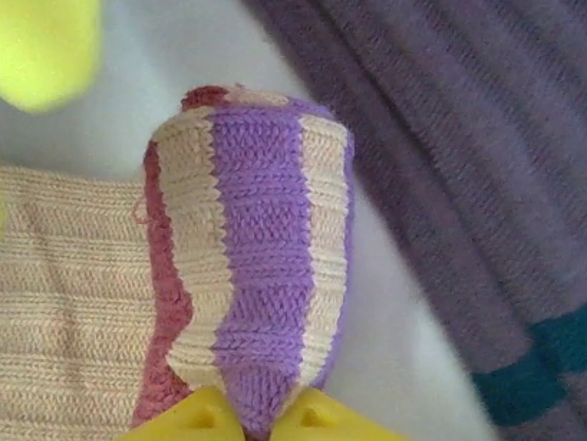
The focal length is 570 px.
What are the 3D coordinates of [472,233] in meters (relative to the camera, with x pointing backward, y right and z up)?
(-0.107, 0.033, -0.002)

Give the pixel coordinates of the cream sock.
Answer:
(249, 230)

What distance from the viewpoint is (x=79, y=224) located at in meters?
0.11

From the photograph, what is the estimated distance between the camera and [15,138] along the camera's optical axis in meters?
0.12

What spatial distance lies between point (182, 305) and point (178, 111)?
50 millimetres

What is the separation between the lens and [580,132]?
0.10 m

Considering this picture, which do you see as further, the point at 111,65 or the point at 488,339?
the point at 111,65

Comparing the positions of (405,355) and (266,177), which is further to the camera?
(405,355)

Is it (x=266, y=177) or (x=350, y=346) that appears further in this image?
(x=350, y=346)

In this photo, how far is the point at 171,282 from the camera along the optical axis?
92 mm

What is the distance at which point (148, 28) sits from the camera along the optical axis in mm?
127

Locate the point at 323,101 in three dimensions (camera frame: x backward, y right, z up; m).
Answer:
(-0.119, 0.006, 0.025)

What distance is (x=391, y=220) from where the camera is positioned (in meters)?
0.11

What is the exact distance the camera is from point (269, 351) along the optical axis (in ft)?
0.27

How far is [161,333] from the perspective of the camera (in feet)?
0.31

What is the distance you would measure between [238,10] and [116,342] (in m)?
0.08

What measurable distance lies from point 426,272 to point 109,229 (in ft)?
0.21

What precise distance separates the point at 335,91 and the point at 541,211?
0.05 meters
